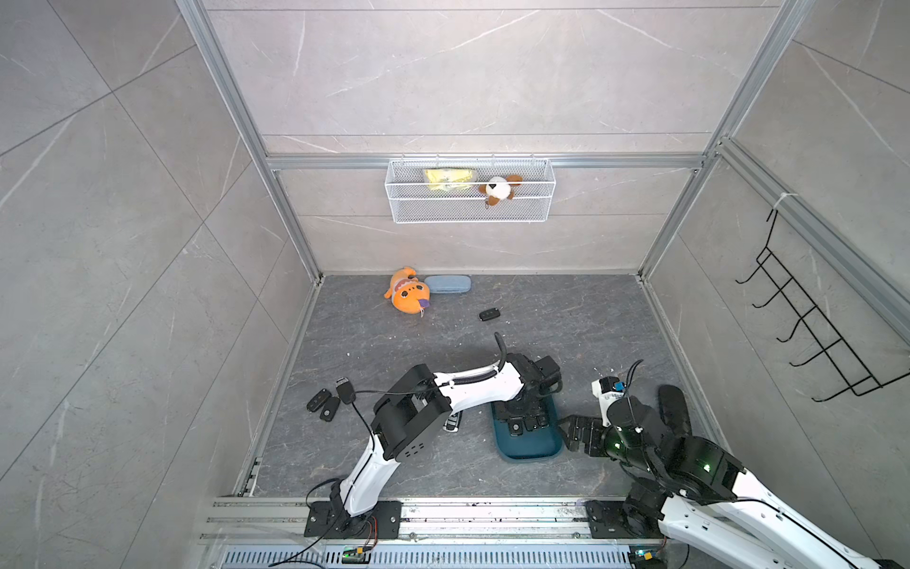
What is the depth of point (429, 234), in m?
1.149
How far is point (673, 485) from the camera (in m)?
0.500
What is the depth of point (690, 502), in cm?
48.8
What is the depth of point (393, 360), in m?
1.015
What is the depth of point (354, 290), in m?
1.190
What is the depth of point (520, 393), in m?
0.643
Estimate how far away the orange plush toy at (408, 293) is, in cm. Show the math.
Edge pixels: (394, 307), (421, 279)
Actual size: about 12.0 cm
Size in the image = sqrt((421 - 394)^2 + (307 - 279)^2) = 39 px
Focal length: about 350 px
Distance from the camera = focal length * actual size / size in the image = 350 * 12.0 / 39 = 107.7 cm
